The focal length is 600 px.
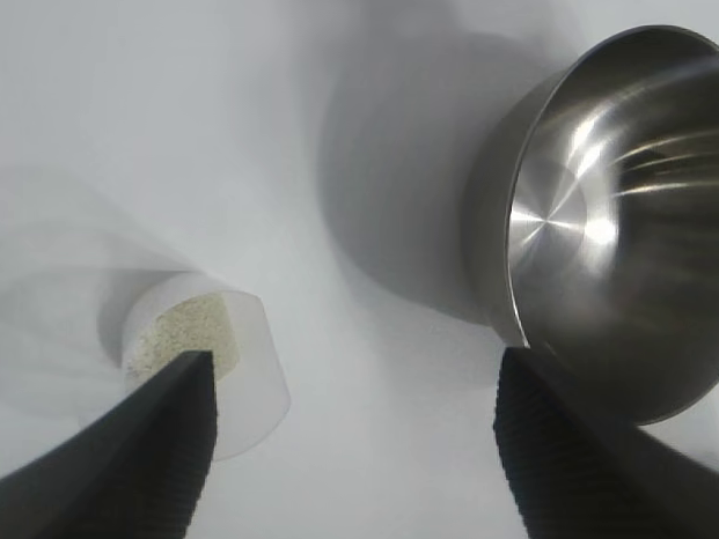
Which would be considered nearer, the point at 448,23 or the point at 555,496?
the point at 555,496

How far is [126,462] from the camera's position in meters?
0.081

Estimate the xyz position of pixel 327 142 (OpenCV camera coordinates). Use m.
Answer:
(-0.018, -0.072, 0.336)

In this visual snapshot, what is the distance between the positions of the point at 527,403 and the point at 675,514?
40mm

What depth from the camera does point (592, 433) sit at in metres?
0.088

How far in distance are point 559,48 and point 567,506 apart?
36.1 centimetres

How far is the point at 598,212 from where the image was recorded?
0.391 m

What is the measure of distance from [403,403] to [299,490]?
8.0 cm

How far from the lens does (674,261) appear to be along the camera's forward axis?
1.213 ft

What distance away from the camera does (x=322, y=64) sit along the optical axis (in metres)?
0.331

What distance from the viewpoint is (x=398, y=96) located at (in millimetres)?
350

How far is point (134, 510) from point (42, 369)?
238mm

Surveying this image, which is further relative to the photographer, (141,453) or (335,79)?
(335,79)

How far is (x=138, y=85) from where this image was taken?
0.294 meters

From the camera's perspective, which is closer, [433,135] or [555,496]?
[555,496]

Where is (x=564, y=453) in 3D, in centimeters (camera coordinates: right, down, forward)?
(3.1, 2.8, 9.2)

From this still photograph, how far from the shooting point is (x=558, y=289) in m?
0.388

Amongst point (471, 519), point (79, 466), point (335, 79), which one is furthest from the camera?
point (471, 519)

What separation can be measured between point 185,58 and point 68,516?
0.277 meters

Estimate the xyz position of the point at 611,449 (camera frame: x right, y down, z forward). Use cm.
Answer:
(3.5, 2.5, 8.3)

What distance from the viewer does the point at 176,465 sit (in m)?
0.101

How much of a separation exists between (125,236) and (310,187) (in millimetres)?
100

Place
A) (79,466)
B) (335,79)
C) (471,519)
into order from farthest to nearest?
(471,519) > (335,79) > (79,466)
